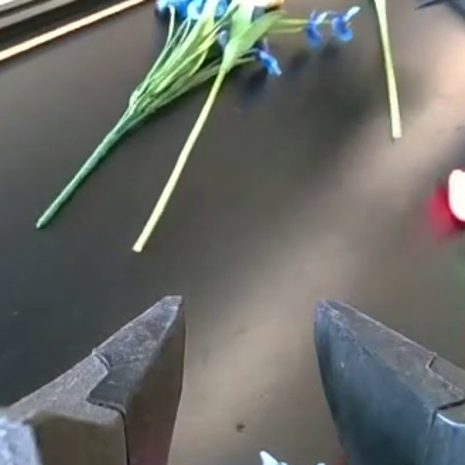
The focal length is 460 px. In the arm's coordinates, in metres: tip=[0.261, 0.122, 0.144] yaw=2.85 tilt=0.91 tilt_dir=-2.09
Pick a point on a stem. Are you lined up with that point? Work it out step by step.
Stem: pixel (221, 75)
Going straight down, the gripper lands at: (152, 422)
Offset right in the image ≈ 0.034 m
Offset up in the image ≈ 0.255 m
Image right, in the arm's axes = (cos(yaw), sin(yaw)) = (cos(2.85), sin(2.85)) = (-0.958, 0.287)
Image up, in the arm's axes = (-sin(yaw), cos(yaw)) = (-0.287, -0.958)
Move = offset right × image right + offset up × image up = 0.034 × (-0.958, 0.287) + 0.255 × (-0.287, -0.958) = (-0.106, -0.235) m
New position = tip + move = (0.261, 0.122) + (-0.106, -0.235) = (0.155, -0.113) m
Length of the move = √((-0.106)² + (-0.235)²) = 0.258 m
Lined up (within 0.02 m)? 0.258 ≥ 0.02, so no
